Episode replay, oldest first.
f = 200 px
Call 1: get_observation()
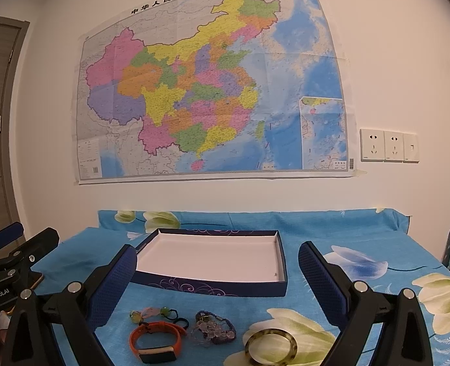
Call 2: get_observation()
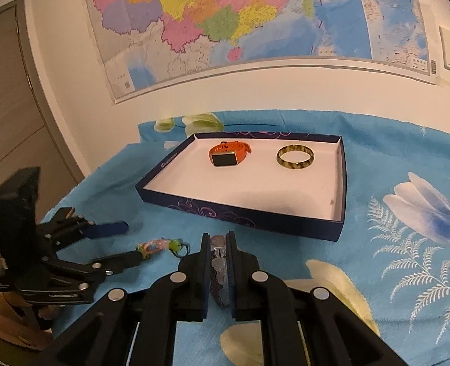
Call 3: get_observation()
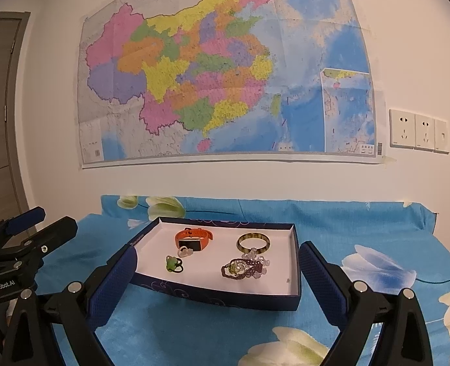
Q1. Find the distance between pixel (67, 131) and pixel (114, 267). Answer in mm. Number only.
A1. 804

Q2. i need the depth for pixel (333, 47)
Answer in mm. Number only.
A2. 319

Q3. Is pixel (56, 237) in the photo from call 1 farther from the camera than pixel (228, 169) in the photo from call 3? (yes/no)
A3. no

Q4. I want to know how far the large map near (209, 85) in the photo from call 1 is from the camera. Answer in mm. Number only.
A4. 482

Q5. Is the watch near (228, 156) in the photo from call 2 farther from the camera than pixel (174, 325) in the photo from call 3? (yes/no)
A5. yes

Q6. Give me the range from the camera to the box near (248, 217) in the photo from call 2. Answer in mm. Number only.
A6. 214

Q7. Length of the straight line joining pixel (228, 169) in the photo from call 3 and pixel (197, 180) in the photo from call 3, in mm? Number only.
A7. 85

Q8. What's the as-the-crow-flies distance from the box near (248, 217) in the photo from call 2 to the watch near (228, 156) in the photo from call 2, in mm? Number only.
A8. 137

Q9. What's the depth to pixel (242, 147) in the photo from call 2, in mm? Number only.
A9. 352

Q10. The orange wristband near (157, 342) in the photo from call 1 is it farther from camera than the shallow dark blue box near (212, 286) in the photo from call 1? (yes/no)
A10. no

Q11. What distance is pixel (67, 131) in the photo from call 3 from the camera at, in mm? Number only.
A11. 585

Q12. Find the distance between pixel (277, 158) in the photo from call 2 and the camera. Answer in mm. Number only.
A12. 312

